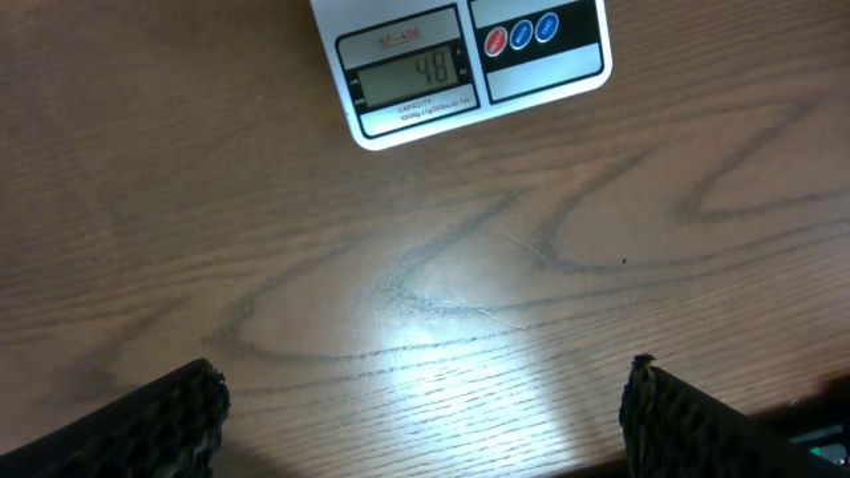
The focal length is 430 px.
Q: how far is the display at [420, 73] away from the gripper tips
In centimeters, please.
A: around 18.6 cm
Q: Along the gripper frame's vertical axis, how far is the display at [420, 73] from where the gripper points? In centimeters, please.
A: up by 5.0 cm
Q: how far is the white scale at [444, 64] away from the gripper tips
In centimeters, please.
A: around 19.0 cm
